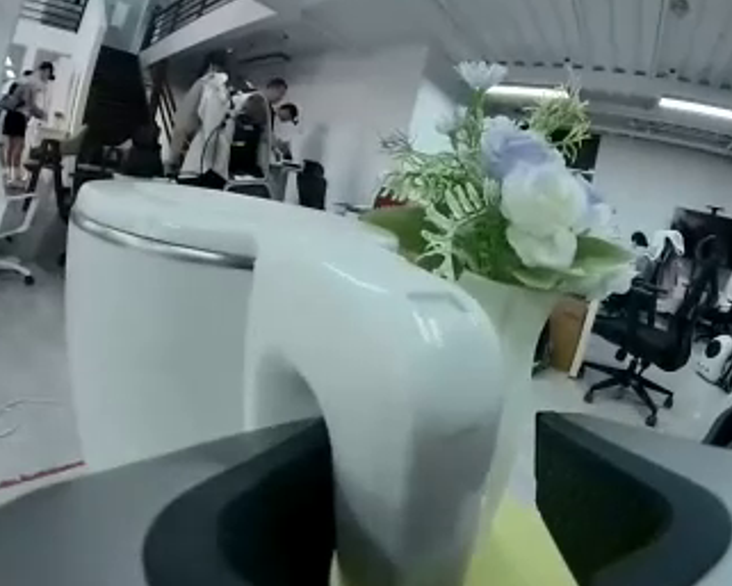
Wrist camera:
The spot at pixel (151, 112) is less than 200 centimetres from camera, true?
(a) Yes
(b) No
b
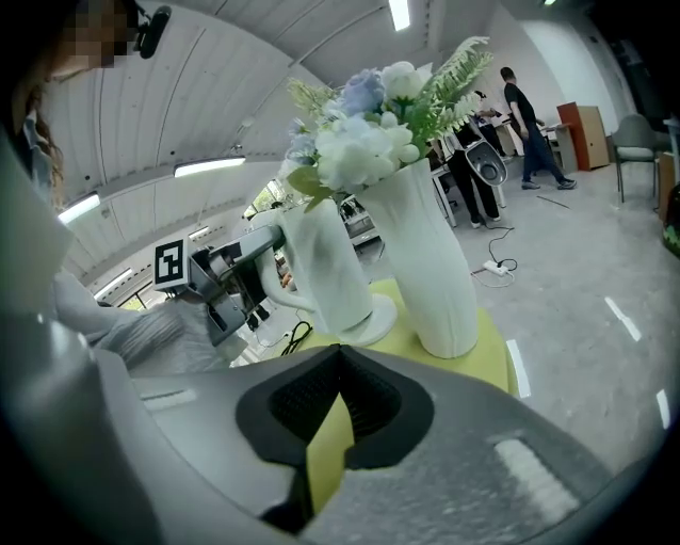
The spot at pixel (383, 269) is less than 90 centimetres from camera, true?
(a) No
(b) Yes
a
